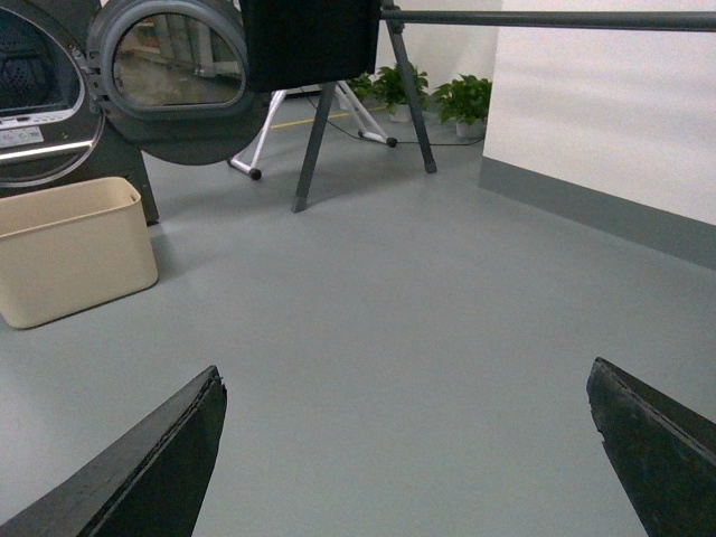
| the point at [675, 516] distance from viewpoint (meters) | 0.076 |
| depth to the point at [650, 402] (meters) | 0.082 |
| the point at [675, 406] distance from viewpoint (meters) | 0.080 |
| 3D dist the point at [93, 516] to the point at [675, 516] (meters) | 0.092 |
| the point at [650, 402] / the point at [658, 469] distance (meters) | 0.011 |
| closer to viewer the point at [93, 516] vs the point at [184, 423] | point at [93, 516] |
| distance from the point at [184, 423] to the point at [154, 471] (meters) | 0.011 |
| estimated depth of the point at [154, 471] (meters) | 0.071 |
